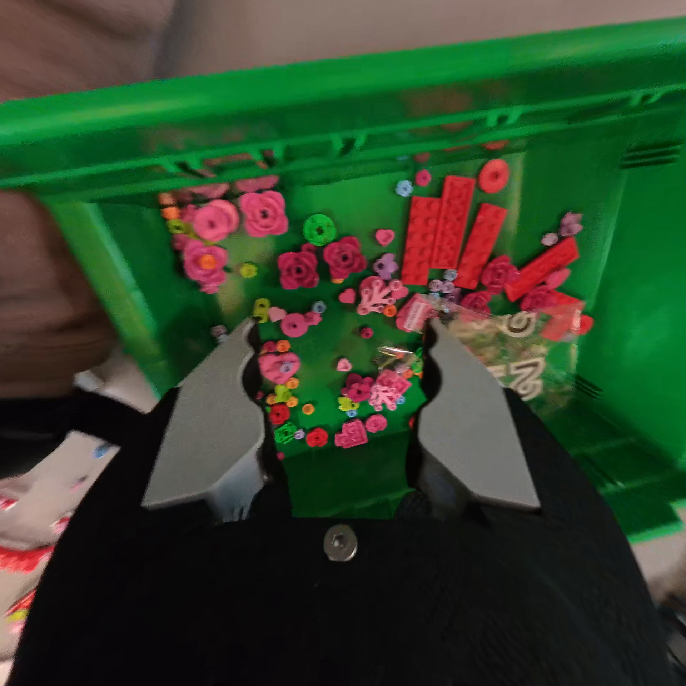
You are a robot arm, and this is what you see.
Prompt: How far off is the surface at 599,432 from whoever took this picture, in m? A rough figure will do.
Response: 0.21 m.

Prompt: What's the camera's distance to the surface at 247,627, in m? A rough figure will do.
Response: 0.04 m.

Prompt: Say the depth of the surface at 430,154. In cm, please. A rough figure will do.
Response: 12 cm.

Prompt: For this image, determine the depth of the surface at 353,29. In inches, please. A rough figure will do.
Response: 5 in.

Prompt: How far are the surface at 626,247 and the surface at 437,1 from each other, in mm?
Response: 171 mm.

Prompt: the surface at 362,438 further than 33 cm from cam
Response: No.

